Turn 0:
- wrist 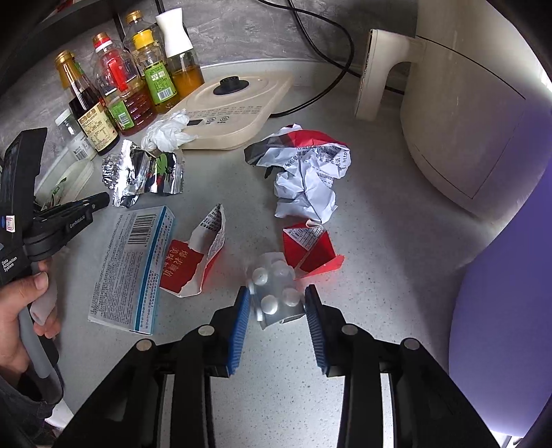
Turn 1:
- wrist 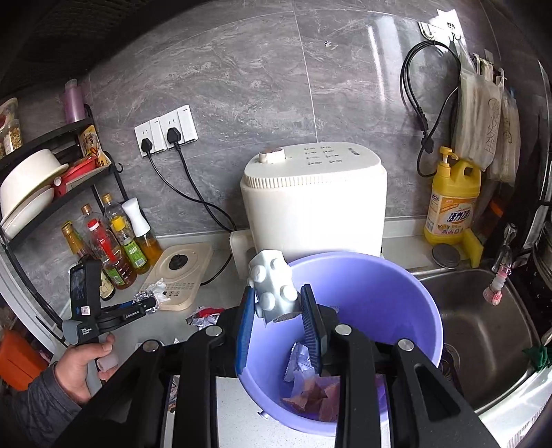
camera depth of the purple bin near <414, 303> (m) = 0.176
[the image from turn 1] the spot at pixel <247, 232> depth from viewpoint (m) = 0.379
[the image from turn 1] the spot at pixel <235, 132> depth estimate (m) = 0.409
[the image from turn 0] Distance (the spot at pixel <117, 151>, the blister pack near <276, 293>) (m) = 0.376
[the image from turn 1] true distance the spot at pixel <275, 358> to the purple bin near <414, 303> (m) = 0.176
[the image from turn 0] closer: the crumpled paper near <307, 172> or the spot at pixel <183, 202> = crumpled paper near <307, 172>
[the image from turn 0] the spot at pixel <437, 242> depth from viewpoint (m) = 0.137
